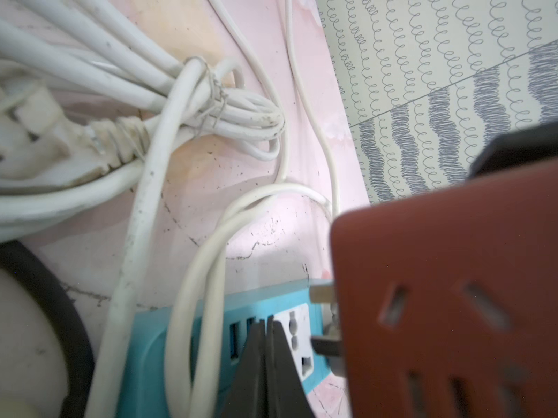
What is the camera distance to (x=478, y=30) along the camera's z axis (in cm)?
34.8

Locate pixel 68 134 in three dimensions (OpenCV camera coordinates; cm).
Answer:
(-6.1, -2.0, 6.4)

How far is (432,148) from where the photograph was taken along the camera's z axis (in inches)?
16.29

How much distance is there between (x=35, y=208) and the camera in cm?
6.0

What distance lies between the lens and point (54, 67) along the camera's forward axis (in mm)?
60

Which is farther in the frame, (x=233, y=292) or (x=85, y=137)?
(x=233, y=292)

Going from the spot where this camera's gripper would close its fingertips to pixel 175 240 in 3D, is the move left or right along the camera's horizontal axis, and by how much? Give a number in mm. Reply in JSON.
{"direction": "left", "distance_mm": 45}

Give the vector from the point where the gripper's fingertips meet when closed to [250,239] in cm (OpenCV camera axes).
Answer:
(-1.3, -3.0, 6.0)

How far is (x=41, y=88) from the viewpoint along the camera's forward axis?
0.190 ft

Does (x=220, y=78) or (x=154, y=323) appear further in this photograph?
(x=220, y=78)

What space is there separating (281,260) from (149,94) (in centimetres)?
13.2

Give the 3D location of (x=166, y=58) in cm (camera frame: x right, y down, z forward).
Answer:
(-4.8, -6.0, 9.6)

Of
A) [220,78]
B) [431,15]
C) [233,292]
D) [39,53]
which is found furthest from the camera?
[431,15]

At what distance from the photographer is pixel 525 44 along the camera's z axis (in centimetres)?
33.0

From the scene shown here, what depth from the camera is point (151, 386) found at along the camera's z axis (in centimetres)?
6.6

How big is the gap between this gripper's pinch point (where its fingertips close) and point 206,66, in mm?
114

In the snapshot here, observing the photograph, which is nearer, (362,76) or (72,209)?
(72,209)

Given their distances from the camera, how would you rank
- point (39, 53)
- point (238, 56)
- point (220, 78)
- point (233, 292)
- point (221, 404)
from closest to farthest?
point (39, 53), point (221, 404), point (220, 78), point (233, 292), point (238, 56)

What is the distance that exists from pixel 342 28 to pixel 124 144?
19.31 inches

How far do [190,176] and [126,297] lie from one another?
0.238ft

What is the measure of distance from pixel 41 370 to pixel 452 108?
1.672 ft

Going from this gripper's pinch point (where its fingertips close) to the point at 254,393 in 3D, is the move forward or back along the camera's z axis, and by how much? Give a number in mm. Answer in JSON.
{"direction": "back", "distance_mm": 34}

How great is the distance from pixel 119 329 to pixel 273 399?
0.05 meters

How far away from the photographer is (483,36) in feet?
1.14

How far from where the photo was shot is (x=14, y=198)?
58 mm

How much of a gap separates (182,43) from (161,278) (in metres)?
0.13

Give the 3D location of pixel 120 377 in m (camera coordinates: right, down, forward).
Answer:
(-0.045, 0.044, 0.064)
